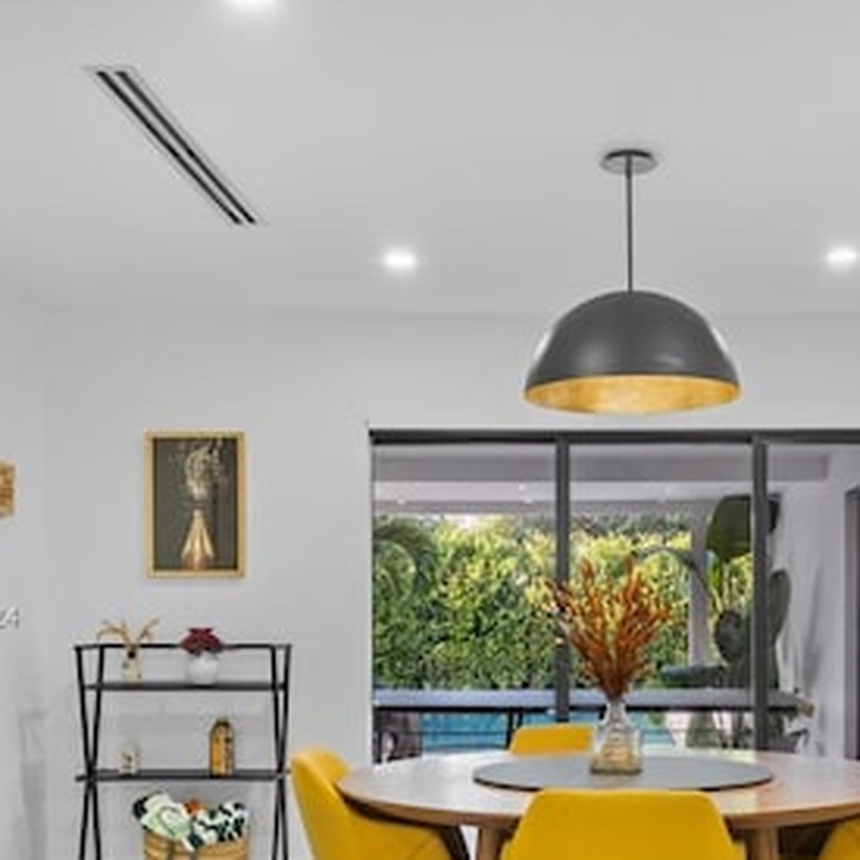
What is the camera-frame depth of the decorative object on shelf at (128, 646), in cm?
541.8
